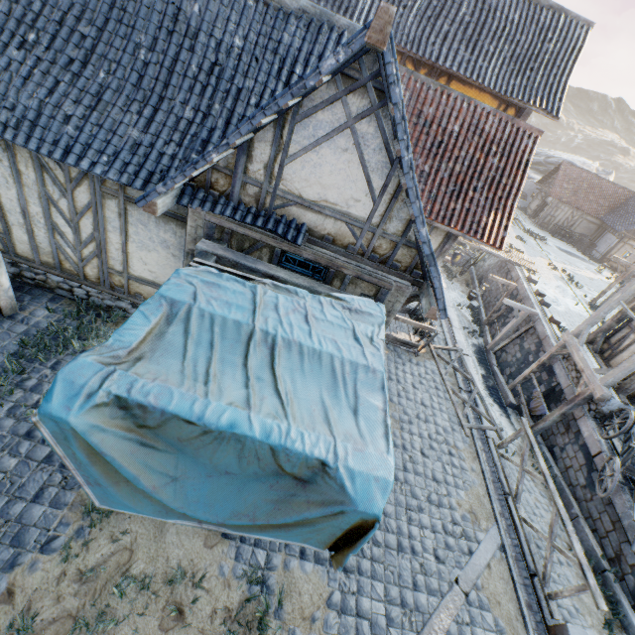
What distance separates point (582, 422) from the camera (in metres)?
10.7

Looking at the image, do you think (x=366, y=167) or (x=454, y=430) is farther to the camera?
(x=454, y=430)

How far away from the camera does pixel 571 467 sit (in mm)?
10547

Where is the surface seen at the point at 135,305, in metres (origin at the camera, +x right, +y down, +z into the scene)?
(-4.15, -0.28, 7.23)

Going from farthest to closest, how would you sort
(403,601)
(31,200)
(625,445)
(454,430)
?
(625,445) → (454,430) → (31,200) → (403,601)

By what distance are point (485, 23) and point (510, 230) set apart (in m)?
19.9

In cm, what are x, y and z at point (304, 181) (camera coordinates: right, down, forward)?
(-21, -215, 500)

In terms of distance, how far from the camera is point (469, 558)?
593 centimetres

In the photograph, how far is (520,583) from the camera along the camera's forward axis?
5887mm

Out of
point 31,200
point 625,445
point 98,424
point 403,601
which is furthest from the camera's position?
point 625,445

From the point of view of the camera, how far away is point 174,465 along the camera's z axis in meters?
3.11

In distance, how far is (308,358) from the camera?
4016 mm

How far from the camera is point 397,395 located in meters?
8.43

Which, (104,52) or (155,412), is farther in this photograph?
(104,52)

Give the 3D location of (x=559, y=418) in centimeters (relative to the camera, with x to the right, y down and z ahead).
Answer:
(880, 367, 1156)

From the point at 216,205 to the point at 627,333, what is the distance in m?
14.4

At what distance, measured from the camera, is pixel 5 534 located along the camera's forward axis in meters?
4.17

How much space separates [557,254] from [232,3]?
101ft

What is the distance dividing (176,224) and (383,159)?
12.8 ft

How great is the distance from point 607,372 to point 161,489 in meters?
13.3

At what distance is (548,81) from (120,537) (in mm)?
18127

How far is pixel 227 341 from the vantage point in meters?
3.85
